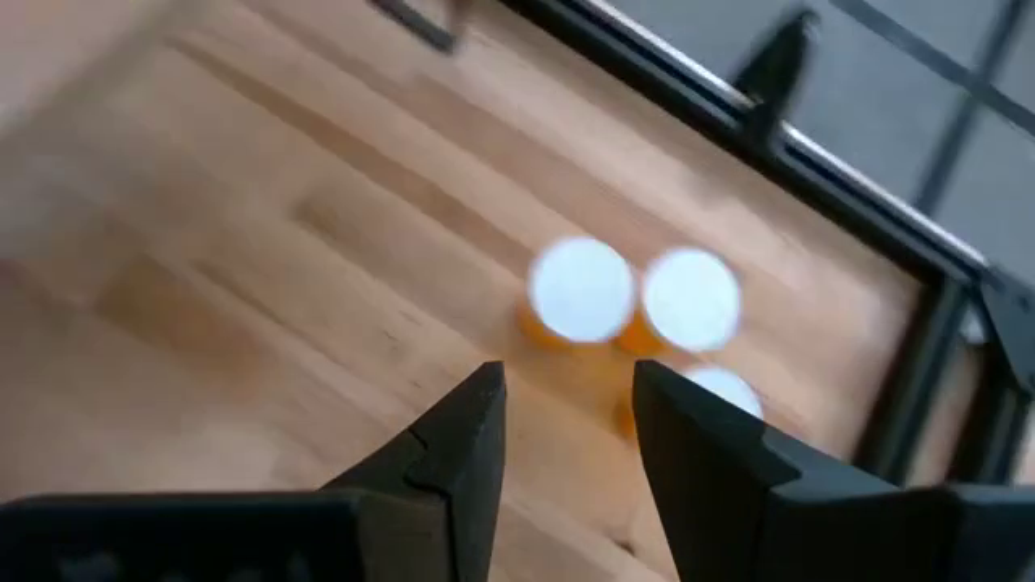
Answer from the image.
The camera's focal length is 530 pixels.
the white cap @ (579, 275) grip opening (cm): 4.6
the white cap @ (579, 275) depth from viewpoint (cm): 22.4
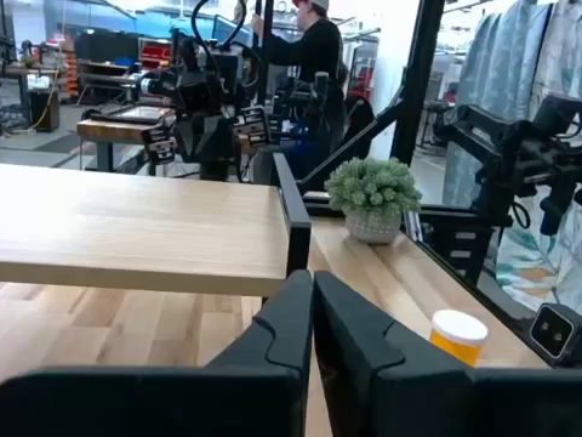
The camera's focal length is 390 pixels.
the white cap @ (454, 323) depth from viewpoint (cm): 36.9
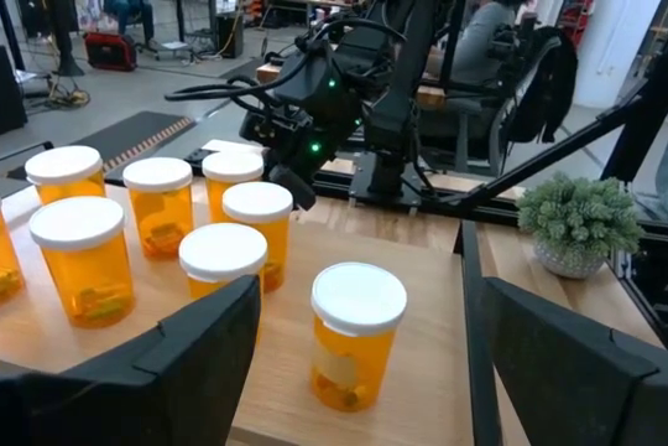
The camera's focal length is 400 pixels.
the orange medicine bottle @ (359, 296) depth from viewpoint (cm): 18.8
